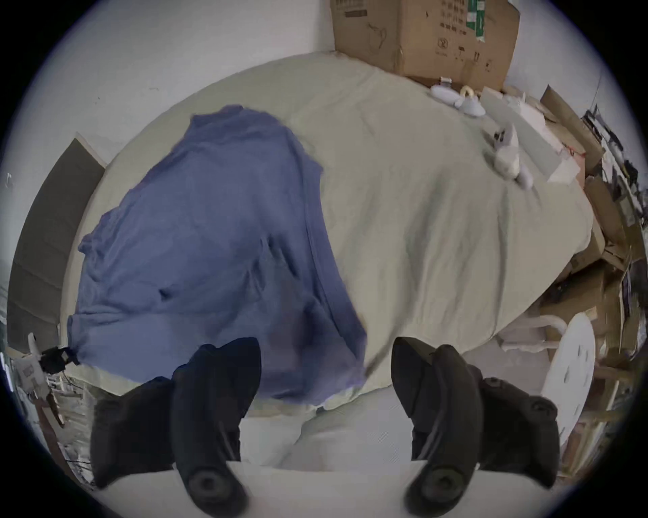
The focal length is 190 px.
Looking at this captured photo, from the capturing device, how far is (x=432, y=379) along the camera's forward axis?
0.070 m

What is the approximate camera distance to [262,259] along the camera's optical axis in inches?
7.96

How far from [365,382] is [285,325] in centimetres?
9.0

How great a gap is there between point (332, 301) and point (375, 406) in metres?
0.095

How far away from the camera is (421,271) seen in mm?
157

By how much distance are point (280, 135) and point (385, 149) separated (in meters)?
0.133

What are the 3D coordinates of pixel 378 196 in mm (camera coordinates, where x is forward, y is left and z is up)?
(189, -57, 66)

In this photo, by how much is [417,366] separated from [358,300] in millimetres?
75

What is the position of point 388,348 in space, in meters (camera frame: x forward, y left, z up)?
(0.140, -0.052, -0.073)

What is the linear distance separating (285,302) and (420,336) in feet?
0.419

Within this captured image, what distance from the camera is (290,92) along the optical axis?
318 mm

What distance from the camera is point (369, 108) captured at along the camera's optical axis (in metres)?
0.261

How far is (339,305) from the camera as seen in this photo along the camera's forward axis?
15.4 centimetres

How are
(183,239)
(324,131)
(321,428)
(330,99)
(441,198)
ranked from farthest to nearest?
(330,99), (324,131), (183,239), (441,198), (321,428)

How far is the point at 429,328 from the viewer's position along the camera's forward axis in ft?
0.462

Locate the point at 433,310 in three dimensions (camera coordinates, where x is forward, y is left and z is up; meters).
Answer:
(0.145, -0.094, -0.044)

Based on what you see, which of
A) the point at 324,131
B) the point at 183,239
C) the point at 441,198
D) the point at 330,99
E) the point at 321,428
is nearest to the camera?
the point at 321,428

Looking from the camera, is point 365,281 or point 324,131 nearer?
point 365,281

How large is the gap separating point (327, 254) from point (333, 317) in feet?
0.179

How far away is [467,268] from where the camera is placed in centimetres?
15.2

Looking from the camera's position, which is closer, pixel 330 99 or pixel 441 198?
pixel 441 198

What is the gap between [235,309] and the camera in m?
0.186
